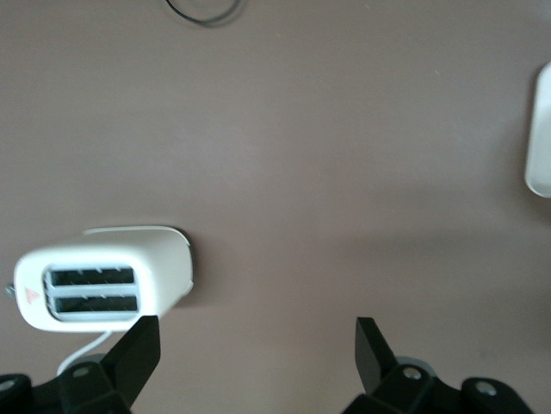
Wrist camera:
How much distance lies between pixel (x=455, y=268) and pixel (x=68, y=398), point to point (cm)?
That's roughly 62.9 cm.
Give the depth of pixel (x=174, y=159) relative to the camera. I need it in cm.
The depth is 60.7 cm.
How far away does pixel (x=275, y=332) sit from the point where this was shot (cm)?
It's 63.2 cm away.
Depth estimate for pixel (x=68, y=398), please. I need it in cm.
Roughly 9.4 cm from the viewpoint.
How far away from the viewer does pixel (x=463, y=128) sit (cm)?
It's roughly 56.5 cm from the lens.
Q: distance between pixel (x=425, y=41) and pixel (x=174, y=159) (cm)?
Approximately 47.8 cm.
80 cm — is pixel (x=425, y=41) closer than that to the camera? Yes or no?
yes
